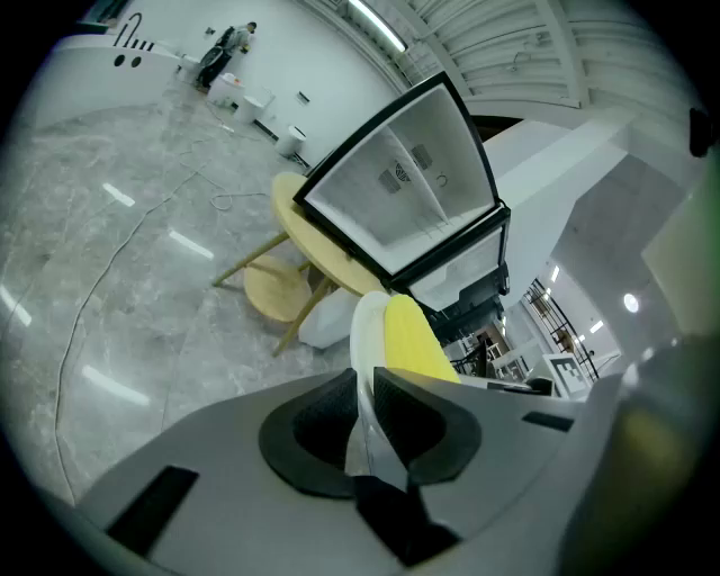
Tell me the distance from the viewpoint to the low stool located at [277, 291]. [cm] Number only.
75.5
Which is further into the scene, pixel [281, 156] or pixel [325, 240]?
pixel [281, 156]
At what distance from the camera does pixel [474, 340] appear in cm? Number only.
505.5
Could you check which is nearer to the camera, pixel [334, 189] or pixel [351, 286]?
pixel [351, 286]
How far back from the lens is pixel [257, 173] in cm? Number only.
154.6
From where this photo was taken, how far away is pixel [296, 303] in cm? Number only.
81.4
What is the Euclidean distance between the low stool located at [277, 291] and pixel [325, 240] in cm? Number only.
45.1
